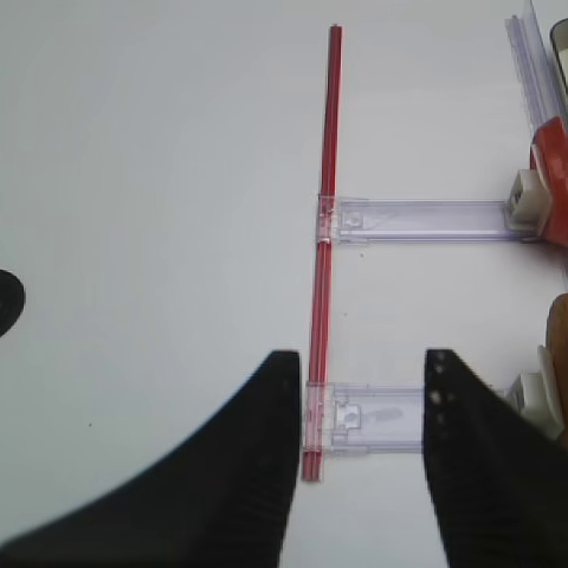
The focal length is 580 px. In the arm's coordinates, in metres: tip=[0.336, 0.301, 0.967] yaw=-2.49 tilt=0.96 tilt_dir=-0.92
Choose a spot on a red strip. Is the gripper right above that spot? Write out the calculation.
Red strip: pixel (322, 289)
Spot straight below the gripper: (357, 543)
Gap right in the picture ≈ -0.022 m
Gap up in the picture ≈ 0.150 m
Picture right, in the arm's axes = (cos(yaw), sin(yaw)) = (cos(-2.49), sin(-2.49)) = (-0.795, -0.606)
Picture up, in the arm's axes = (-sin(yaw), cos(yaw)) = (0.606, -0.795)
Move = gap right × picture right + gap up × picture up = -0.022 × (-0.795, -0.606) + 0.150 × (0.606, -0.795) = (0.108, -0.106) m
Goal = tip + move = (0.336, 0.301) + (0.108, -0.106) = (0.444, 0.195) m
Length of the move = √(0.108² + (-0.106)²) = 0.151 m
Lined up (within 0.02 m)? 0.151 ≥ 0.02, so no
